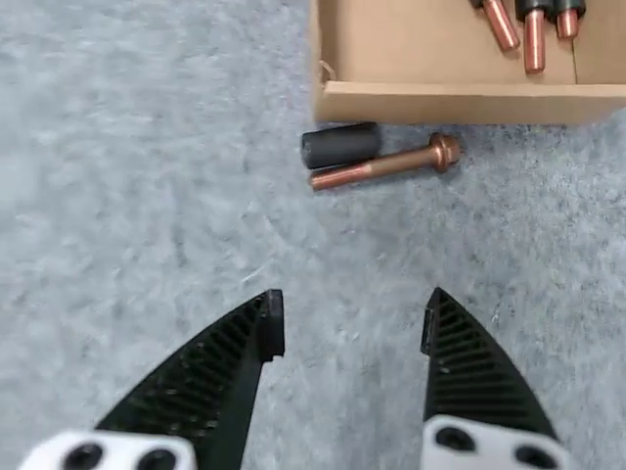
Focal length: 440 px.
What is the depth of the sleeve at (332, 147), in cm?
22.0
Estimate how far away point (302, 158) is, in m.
0.23
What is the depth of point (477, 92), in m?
0.20
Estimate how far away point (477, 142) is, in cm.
23.5
